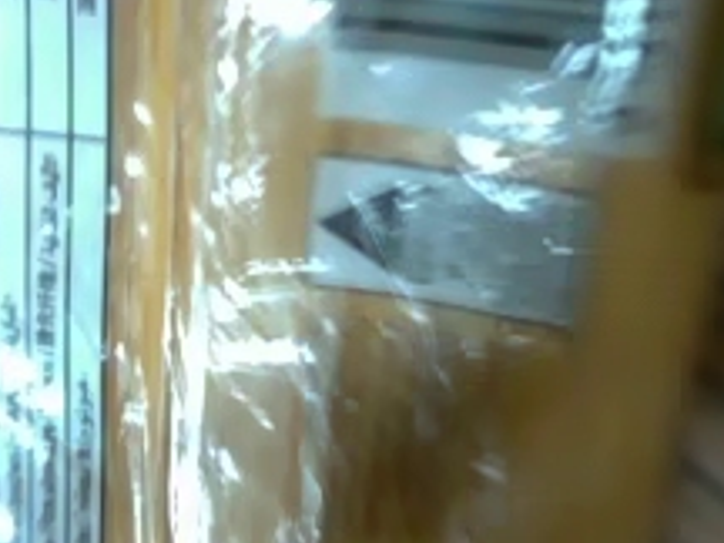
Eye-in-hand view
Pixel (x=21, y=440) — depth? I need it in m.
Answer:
0.107m.
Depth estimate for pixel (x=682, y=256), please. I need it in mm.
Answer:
104mm.
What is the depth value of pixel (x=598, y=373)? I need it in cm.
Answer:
10.6cm.
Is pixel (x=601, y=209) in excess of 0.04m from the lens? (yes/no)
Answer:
Yes.
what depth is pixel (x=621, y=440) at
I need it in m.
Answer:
0.110m.
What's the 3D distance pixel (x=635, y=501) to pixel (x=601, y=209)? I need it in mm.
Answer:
32mm.
